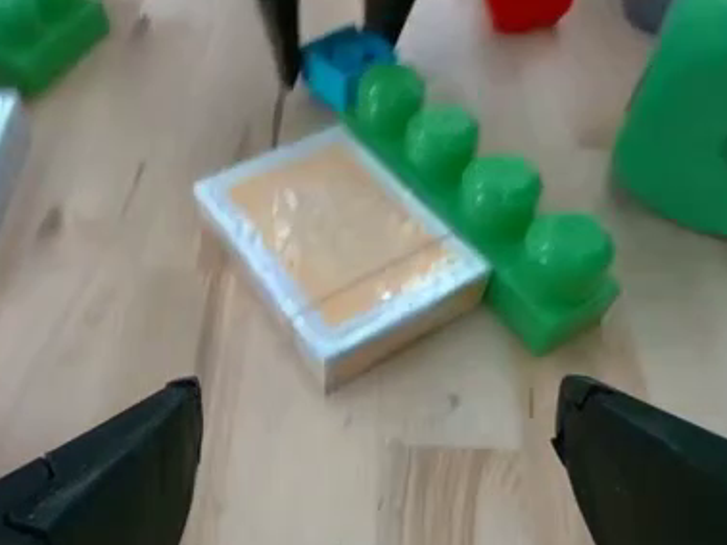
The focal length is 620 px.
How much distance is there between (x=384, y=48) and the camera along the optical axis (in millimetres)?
275

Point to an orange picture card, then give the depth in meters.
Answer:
(338,248), 0.208 meters

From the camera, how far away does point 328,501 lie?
0.17 meters

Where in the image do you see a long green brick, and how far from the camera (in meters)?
[482,200], 0.206 meters

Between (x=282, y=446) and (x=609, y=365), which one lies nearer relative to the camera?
(x=282, y=446)

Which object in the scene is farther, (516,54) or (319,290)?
(516,54)

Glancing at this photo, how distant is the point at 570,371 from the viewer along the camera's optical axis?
0.21 m

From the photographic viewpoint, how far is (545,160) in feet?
0.90

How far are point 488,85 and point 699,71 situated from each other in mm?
113

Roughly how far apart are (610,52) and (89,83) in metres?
0.26

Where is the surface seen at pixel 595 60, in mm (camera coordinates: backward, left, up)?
(-325, -117, 107)

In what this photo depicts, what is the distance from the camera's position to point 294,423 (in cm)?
19.0

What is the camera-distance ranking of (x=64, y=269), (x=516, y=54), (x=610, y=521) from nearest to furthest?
1. (x=610, y=521)
2. (x=64, y=269)
3. (x=516, y=54)

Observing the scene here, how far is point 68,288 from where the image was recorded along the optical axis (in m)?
0.22

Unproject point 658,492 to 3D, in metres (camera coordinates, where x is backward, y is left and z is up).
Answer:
(-0.081, -0.038, -0.028)

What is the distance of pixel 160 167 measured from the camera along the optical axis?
0.26 meters

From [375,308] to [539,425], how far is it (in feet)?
0.20

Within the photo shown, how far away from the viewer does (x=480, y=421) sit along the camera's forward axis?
7.62 inches

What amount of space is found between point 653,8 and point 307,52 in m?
0.19
